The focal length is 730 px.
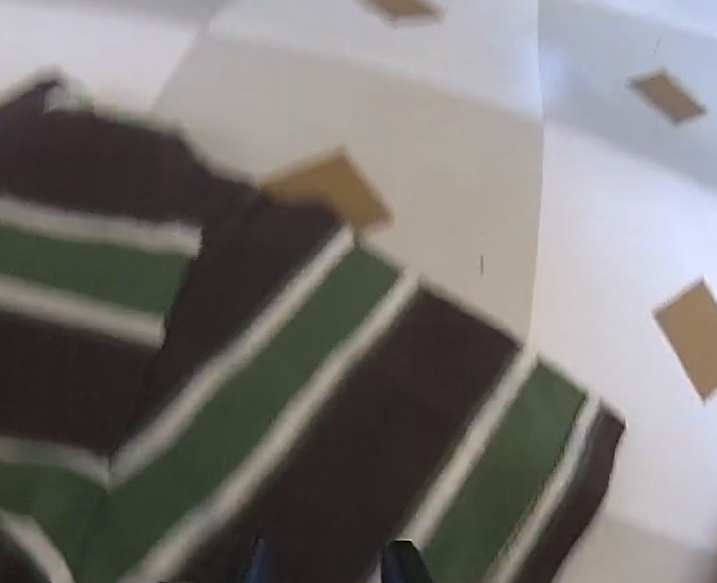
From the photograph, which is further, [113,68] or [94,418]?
[113,68]

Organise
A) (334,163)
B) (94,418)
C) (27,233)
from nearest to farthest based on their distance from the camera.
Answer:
(94,418) < (27,233) < (334,163)

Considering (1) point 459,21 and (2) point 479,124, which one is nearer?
(2) point 479,124

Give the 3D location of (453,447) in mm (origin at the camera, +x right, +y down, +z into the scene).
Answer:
(30, 48, 224)

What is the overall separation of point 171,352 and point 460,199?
134mm

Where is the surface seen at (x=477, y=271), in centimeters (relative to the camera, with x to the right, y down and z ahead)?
(4.4, -0.8, 27.0)

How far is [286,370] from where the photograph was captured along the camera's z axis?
0.23 m

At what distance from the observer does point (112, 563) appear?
18.3 cm

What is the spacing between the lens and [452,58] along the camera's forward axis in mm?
366

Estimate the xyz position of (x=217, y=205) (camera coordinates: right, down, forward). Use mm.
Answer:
(-49, -30, 252)

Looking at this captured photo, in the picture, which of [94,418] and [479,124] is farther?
[479,124]

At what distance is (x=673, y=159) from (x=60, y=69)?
30.1cm

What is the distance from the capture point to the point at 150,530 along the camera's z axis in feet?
0.62

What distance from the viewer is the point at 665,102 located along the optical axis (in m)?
0.40

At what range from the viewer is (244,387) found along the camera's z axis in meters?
0.22

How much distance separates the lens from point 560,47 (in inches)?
16.37

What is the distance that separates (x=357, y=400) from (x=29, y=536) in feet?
0.35

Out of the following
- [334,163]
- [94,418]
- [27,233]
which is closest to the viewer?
[94,418]

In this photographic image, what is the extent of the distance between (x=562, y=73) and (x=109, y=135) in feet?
0.84

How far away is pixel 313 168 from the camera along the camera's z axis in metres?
0.29

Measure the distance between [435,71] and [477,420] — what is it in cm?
19.1

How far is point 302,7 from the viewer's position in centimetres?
37.9

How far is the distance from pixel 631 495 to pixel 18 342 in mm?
206
